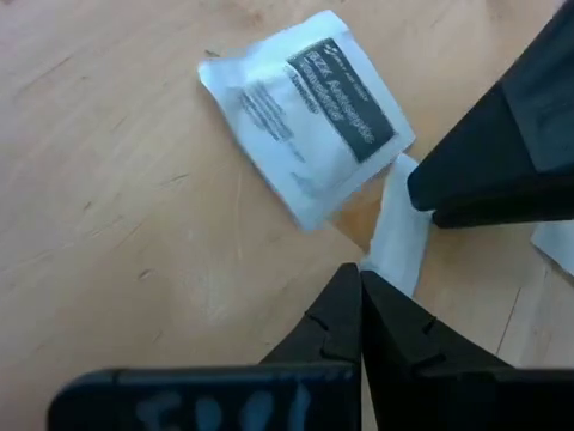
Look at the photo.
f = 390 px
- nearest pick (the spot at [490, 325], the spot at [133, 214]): The spot at [133, 214]
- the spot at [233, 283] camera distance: 4 inches
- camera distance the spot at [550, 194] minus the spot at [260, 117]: -1 inch
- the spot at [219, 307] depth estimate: 4 inches
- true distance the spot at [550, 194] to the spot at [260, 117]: 3 inches
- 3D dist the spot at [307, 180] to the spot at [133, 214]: 2 inches
